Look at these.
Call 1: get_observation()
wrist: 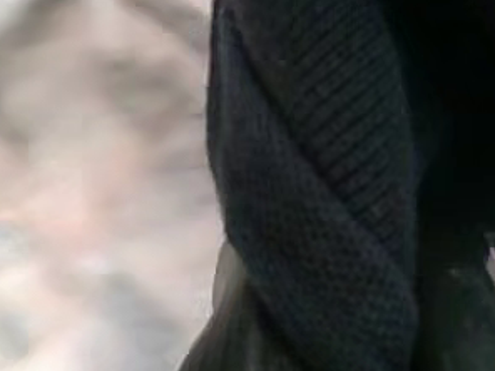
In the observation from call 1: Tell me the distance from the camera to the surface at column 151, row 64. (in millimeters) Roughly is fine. 900
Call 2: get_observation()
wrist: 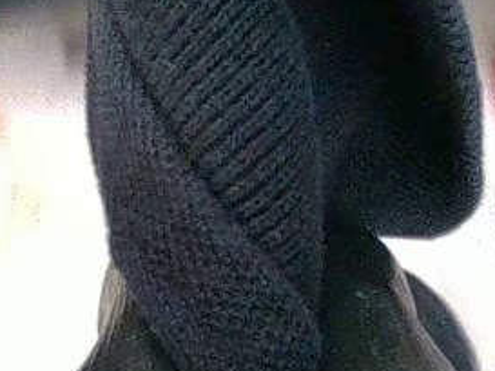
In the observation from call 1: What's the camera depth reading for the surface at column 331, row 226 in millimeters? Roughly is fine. 57
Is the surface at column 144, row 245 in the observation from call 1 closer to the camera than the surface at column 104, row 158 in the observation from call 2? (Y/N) N.
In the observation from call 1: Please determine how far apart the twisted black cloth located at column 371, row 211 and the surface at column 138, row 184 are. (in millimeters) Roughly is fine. 776
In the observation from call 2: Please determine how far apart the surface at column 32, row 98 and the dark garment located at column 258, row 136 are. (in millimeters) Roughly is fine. 915
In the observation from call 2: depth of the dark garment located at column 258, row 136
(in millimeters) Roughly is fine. 60
